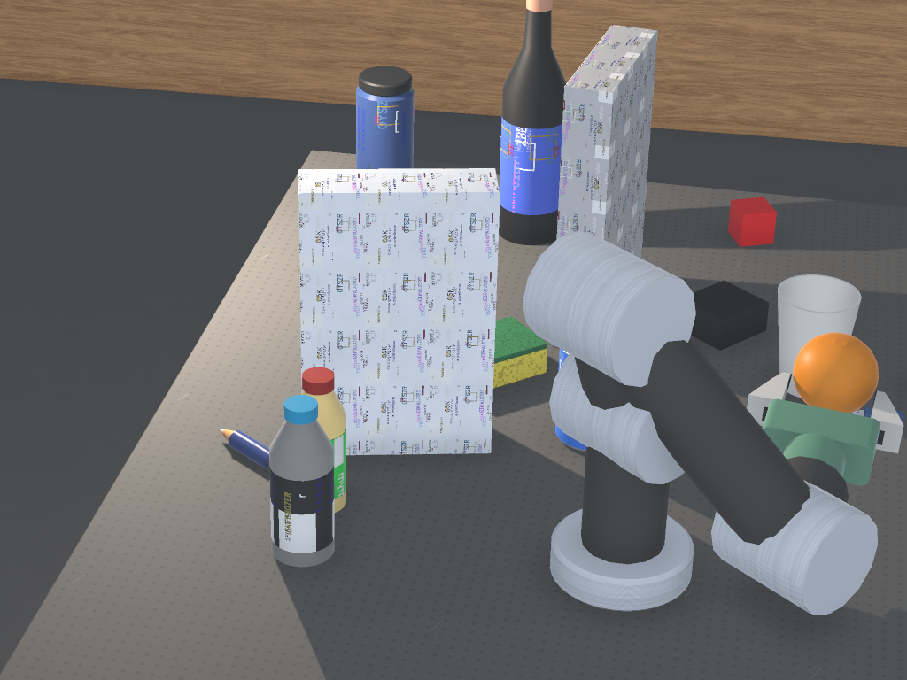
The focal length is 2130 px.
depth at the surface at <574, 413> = 1.8 m.
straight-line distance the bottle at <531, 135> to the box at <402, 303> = 0.5 m.
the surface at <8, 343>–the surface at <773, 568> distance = 2.3 m.
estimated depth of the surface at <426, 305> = 2.0 m.
